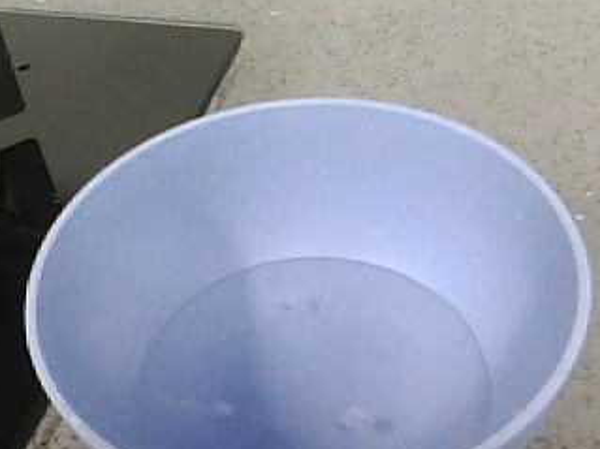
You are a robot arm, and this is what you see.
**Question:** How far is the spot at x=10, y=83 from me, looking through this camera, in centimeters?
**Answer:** 39.5 cm.

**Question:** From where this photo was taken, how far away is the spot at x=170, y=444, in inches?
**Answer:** 11.2 in.

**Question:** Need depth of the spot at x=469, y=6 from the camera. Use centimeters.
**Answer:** 47.5 cm.

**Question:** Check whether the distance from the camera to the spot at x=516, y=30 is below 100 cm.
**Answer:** Yes.

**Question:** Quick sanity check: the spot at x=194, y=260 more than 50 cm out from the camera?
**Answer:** No.

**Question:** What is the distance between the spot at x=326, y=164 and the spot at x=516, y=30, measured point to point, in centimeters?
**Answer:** 18.0 cm.

